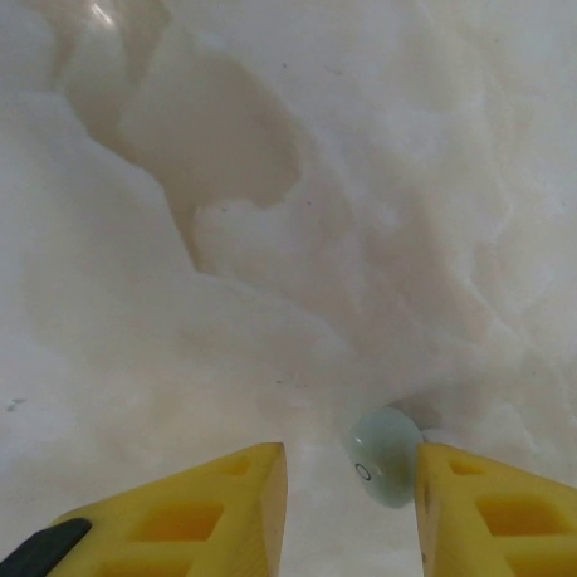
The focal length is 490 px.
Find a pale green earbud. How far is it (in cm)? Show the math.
Location: (382, 441)
Edge pixels: (357, 474), (421, 442)
Size in pixels = √((421 - 357)² + (474 - 442)²) = 72 px
True size ≈ 1.5 cm
Distance = focal length · true size / size in pixels = 490 · 1.5 / 72 = 10.2 cm
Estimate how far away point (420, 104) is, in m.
0.087
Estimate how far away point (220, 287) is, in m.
0.088
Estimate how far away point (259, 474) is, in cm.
7.6
